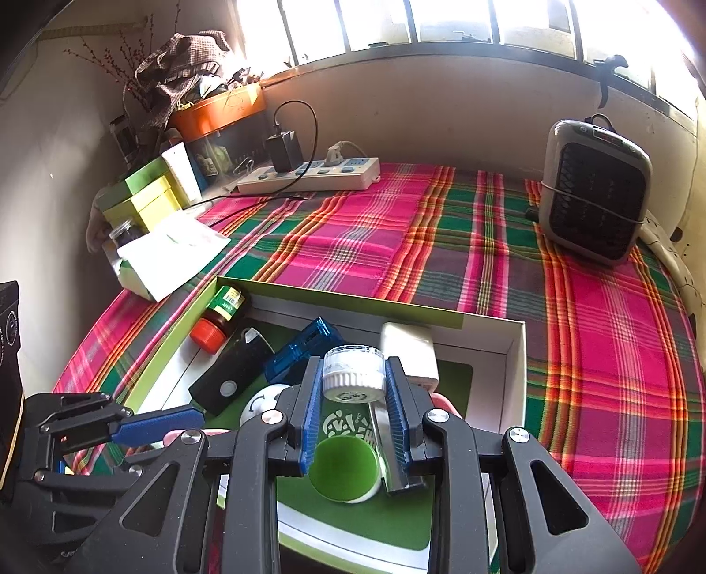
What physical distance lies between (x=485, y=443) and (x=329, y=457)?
0.07m

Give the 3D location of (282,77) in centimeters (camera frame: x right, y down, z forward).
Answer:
(-15.8, -50.7, 46.1)

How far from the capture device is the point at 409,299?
0.695 ft

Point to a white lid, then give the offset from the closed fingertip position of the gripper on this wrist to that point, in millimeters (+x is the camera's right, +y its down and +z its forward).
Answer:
[353,373], offset (0, -6, -25)

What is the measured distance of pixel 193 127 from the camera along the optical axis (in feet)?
1.41

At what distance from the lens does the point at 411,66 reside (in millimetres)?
330

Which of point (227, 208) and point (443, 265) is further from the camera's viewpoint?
point (227, 208)

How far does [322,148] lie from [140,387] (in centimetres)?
56.4

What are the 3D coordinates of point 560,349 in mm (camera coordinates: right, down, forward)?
(151, 38, 151)

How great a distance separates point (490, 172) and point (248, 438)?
0.45 meters

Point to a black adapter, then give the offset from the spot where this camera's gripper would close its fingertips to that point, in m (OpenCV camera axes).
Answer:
(284,152), offset (-0.109, -0.272, 0.262)

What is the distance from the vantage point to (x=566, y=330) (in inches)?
6.28

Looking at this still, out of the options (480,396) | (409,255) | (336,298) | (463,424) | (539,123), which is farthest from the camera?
(539,123)

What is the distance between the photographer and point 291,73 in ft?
1.46

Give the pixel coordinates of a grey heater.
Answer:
(594, 190)

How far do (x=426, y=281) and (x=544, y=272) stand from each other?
4.53 inches

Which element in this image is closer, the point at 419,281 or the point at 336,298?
the point at 336,298

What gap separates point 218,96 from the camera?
0.40 metres

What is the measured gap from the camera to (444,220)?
281 mm

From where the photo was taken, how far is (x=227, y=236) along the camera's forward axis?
34.6 centimetres

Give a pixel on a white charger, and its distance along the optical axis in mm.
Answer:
(408, 353), 146 mm
